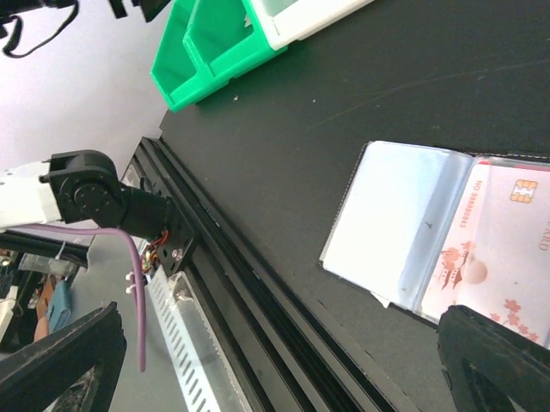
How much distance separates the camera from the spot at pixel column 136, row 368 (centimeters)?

about 41 cm

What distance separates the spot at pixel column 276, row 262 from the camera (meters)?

about 0.29 m

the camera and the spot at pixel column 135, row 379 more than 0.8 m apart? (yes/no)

no

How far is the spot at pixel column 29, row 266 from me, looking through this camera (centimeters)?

about 72 cm

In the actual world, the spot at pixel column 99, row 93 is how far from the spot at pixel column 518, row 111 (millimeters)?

about 670 mm

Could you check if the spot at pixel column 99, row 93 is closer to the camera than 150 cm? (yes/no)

yes

